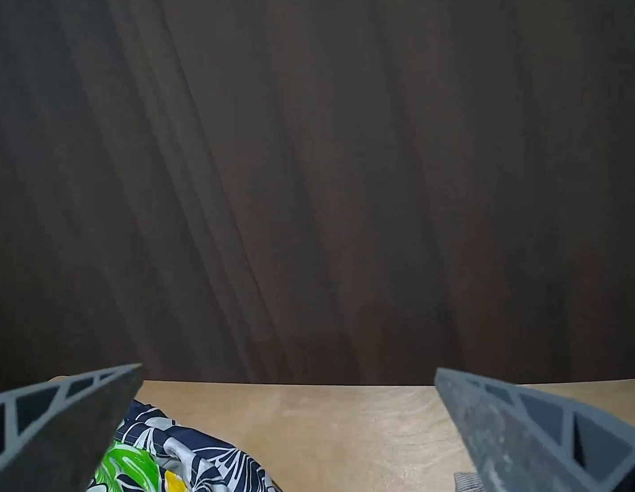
Query: What distance is the surface at x=333, y=374 from the camera at in inches? Return JSON.
Result: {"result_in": 46.2}
Query: What distance is the surface at x=232, y=358 from the camera at in inches? Return JSON.
Result: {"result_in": 51.0}
Query: What distance is the surface at x=253, y=250 from the camera at in inches? Return JSON.
Result: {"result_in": 43.1}
Query: What distance is the surface at x=592, y=336 from the camera at in inches? Return JSON.
Result: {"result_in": 34.4}
Query: What distance is the surface at x=210, y=67 from the camera at in inches? Return JSON.
Result: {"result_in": 36.9}
Query: What distance is the surface at x=443, y=120 from the camera at in inches? Return JSON.
Result: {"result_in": 32.0}
Query: Measure the surface at x=333, y=374 to the surface at x=232, y=358, straight line. Give it in inches. Return JSON.
Result: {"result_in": 12.7}
